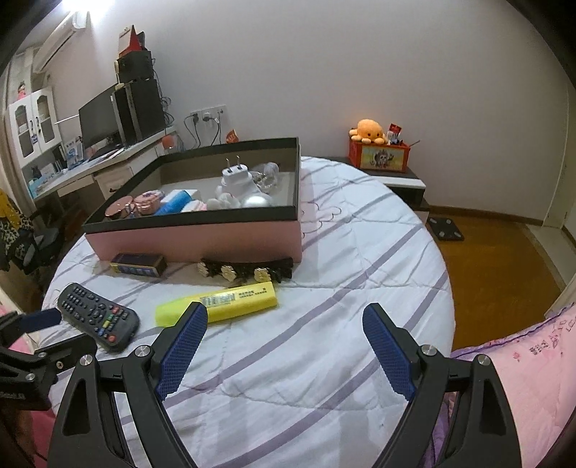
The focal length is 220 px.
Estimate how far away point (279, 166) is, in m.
0.356
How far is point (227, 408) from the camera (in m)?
0.107
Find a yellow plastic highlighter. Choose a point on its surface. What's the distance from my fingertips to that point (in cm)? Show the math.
Where the fingertips would meet: at (285, 308), depth ≈ 12.9 cm
Yellow plastic highlighter: at (220, 301), depth ≈ 16.1 cm
Forward = object depth − fingertip depth = 16.1 − 12.9 = 3.2 cm
Right of the fingertips ≈ -4.9 cm
Down from the fingertips ≈ 0.5 cm
Straight-line distance = √(forward² + right² + down²) = √(3.2² + (-4.9)² + 0.5²) = 5.9 cm
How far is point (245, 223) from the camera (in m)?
0.180
